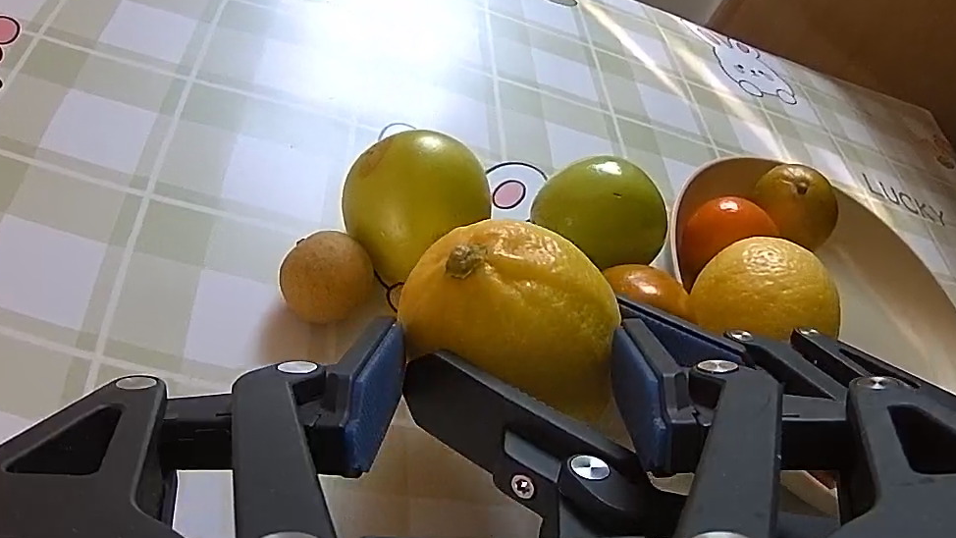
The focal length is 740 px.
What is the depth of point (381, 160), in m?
0.215
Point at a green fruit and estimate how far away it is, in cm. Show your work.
Pixel: (604, 204)
Endpoints: (555, 174), (661, 247)
Apparent span = sqrt((661 - 555)**2 + (247 - 174)**2) = 129 px
Physical span ~ 4.5 cm
Distance from the camera = focal length * physical span / apparent span = 740 * 4.5 / 129 = 25.8 cm
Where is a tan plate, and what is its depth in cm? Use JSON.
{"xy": [898, 315], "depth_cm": 33.0}
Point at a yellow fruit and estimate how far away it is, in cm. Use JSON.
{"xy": [772, 289], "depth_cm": 22.5}
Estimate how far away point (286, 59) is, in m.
0.285
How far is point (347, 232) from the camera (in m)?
0.221
